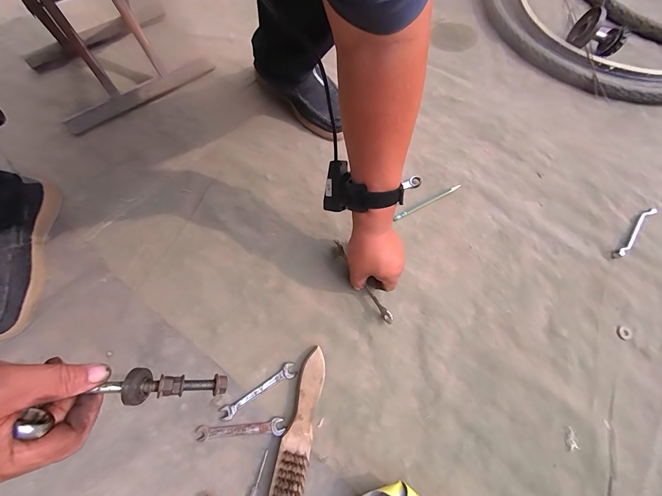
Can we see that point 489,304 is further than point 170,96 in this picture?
No

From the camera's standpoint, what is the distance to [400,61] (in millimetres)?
263

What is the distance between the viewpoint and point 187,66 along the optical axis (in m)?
0.673

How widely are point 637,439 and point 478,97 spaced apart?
65.5 centimetres

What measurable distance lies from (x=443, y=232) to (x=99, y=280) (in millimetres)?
598

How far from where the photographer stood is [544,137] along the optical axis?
2.045ft

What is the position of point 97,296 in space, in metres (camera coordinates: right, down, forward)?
(-0.382, 0.079, 0.475)

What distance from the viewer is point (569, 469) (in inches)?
15.86

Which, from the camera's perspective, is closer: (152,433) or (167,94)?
(152,433)

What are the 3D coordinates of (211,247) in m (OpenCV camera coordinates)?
(-0.213, -0.001, 0.517)

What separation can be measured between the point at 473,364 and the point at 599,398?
7.12 inches

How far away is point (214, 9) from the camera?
0.741 metres

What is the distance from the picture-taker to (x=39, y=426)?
0.668 ft

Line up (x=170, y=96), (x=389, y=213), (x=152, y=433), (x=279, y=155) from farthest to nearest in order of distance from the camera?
(x=170, y=96)
(x=279, y=155)
(x=152, y=433)
(x=389, y=213)

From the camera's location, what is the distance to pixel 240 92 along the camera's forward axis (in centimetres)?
65.4

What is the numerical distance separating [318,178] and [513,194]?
0.376m

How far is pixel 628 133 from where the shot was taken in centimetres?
62.4

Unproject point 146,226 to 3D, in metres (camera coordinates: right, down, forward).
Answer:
(-0.331, -0.038, 0.523)

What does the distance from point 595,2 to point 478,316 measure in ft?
2.982

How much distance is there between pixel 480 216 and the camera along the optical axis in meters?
0.549

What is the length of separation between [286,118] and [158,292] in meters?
0.425

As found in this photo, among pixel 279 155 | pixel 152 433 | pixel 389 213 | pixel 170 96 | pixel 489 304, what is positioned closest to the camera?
pixel 389 213

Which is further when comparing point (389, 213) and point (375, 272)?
point (375, 272)
